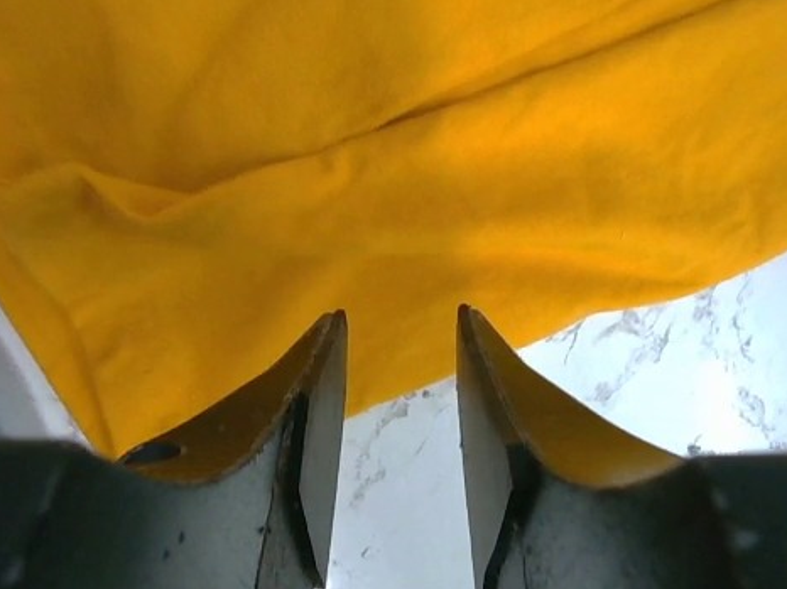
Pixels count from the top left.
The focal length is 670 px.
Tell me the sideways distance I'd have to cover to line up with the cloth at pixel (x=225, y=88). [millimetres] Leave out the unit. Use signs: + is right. -45
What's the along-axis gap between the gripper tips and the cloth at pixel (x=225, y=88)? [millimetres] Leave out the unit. 60
